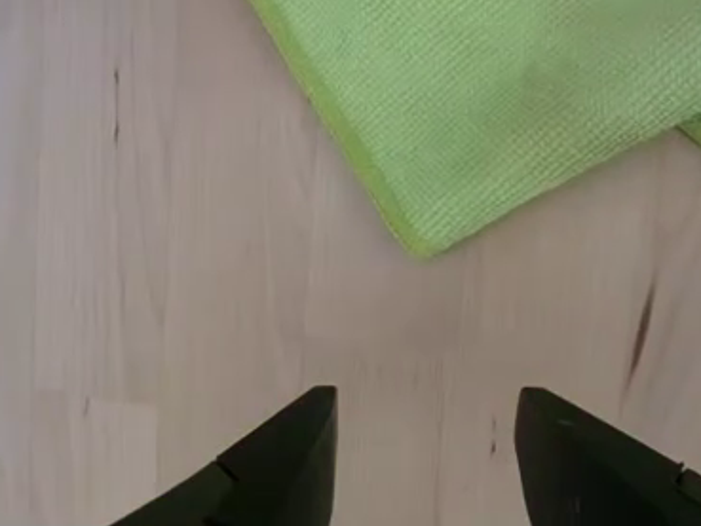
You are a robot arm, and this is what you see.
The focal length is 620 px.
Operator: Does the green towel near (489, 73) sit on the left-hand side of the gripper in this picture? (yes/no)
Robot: No.
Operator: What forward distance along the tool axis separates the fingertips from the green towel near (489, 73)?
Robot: Something like 8.6 centimeters.
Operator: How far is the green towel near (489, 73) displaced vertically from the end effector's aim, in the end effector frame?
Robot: You need 6.0 centimeters up.
